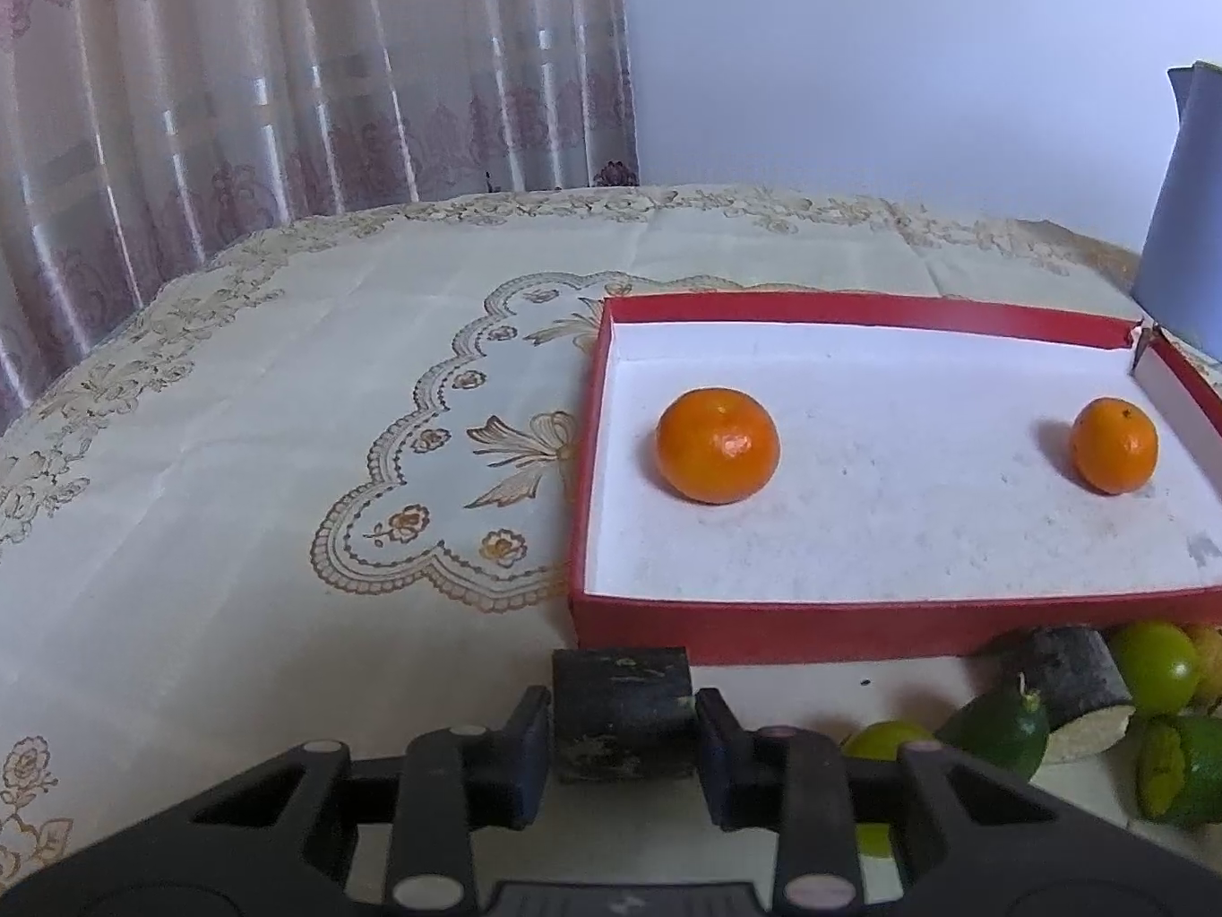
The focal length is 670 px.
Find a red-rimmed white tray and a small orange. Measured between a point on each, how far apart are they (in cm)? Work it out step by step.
Red-rimmed white tray: pixel (925, 515), depth ~ 23.4 cm
Small orange: pixel (717, 442), depth ~ 22.5 cm
Difference in the image plane ~ 8.5 cm
Depth difference = 23.4 - 22.5 = 0.9 cm
Straight-line distance = sqrt(difference in the image plane**2 + depth difference**2) = sqrt(8.5**2 + 0.9**2) = 8.5 cm
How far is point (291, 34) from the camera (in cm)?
61.3
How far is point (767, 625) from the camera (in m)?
0.176
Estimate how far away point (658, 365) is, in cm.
31.3
